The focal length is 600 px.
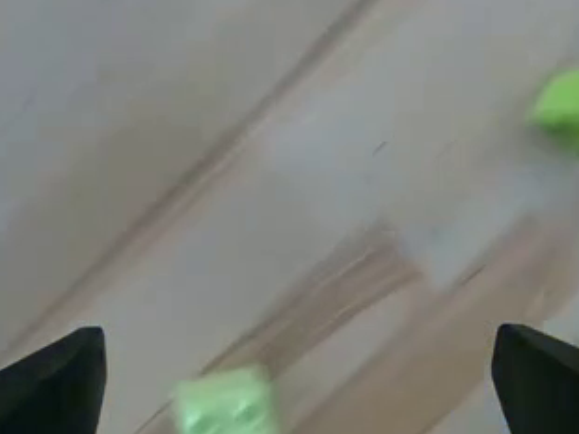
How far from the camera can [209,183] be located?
0.211 metres

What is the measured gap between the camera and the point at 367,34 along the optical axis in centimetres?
21.6

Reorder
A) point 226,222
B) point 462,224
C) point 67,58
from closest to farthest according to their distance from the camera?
point 67,58, point 226,222, point 462,224

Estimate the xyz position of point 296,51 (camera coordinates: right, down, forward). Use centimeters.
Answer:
(0.2, -5.7, 21.1)

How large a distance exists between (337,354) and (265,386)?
1.20 inches

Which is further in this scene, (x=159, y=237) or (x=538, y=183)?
(x=538, y=183)

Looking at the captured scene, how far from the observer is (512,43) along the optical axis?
23.0cm

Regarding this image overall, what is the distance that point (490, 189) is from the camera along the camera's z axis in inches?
9.32

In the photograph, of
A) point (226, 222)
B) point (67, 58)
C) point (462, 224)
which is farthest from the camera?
point (462, 224)

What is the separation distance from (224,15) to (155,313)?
0.106m

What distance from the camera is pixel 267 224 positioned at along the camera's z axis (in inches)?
8.58

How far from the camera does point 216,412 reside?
0.667ft

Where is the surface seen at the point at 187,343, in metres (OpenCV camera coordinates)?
(-0.038, 0.046, 0.218)

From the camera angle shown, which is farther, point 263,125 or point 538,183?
point 538,183

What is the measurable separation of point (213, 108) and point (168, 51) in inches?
0.94

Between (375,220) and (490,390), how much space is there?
0.089 m

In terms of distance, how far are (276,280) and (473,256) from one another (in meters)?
0.079

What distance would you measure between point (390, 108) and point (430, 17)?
0.035m

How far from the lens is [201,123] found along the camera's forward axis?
0.207 meters

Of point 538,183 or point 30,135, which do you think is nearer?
point 30,135

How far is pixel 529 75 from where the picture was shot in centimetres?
23.3

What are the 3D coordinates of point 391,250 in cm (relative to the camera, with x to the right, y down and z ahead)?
(3.8, 1.3, 23.1)

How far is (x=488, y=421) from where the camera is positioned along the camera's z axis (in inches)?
9.95
